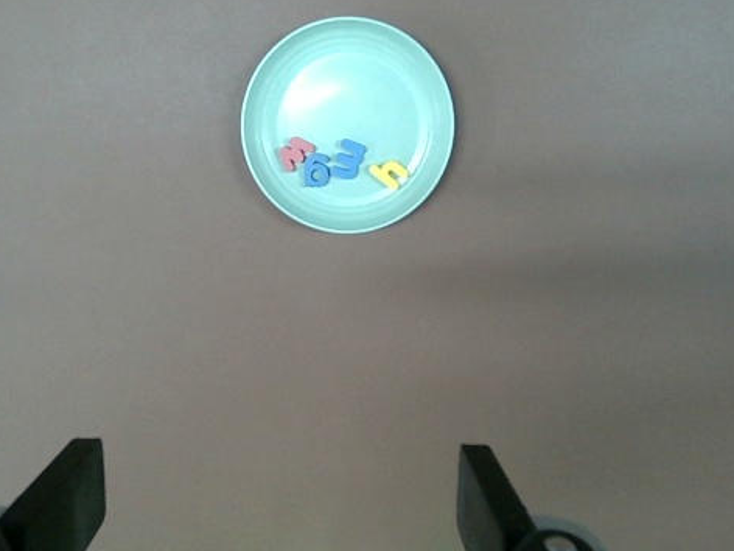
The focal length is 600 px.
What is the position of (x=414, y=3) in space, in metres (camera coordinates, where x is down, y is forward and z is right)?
(-0.252, 0.552, 0.044)

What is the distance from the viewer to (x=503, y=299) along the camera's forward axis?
2.064ft

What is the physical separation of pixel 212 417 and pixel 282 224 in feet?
0.768

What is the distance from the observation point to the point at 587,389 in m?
0.656

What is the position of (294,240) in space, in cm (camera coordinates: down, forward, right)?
(-3.6, 61.3, -7.5)

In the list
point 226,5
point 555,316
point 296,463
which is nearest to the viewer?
point 226,5

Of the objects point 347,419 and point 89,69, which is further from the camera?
point 347,419

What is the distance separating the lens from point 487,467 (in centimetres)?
14.0

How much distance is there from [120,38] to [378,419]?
47.4cm

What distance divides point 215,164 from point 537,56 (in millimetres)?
326

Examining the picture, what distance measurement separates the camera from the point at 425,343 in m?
0.642

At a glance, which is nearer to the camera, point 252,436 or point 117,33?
point 117,33

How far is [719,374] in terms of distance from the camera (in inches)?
25.65

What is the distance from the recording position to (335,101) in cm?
57.1

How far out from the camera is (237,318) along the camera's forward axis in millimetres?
635

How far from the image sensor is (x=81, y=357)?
648 mm

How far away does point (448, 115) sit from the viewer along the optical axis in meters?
0.556

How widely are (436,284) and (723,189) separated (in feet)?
0.947

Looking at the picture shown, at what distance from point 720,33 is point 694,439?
40.9 centimetres

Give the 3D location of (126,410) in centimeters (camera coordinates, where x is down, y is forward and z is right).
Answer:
(15.1, 66.4, -27.0)

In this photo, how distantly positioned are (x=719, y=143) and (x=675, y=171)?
0.149 ft

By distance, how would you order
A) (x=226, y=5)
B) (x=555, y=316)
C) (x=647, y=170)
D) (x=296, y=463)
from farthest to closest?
(x=296, y=463) > (x=555, y=316) > (x=647, y=170) > (x=226, y=5)

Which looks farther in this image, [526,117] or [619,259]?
[619,259]
